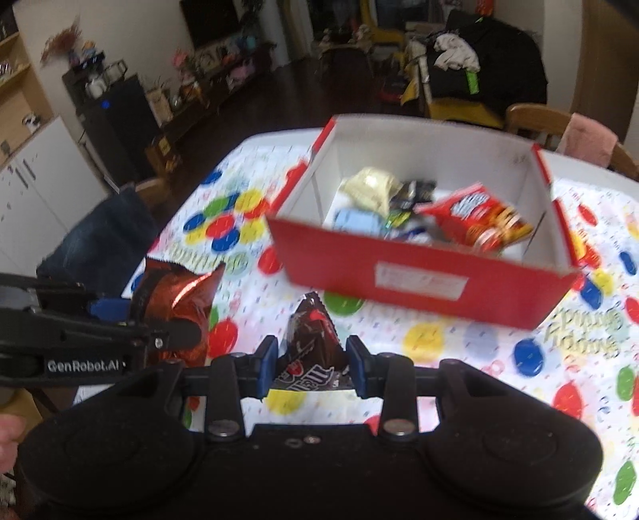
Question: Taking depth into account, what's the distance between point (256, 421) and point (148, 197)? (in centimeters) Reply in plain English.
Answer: I get 53.1 centimeters.

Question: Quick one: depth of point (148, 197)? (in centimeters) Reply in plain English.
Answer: Approximately 56.4 centimeters.

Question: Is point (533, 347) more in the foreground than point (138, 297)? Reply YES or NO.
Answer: NO

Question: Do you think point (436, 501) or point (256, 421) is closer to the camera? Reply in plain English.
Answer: It looks like point (436, 501) is nearer.

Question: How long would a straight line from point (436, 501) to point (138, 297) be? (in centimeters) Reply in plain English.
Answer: Best guess: 19.2 centimeters.

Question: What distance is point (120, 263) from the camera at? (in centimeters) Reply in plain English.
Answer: Maybe 52.7 centimeters.

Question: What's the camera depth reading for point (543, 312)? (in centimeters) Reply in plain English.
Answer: I'd say 21.4 centimeters.

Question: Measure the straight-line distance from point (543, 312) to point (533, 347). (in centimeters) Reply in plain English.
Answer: Estimated: 4.7 centimeters.

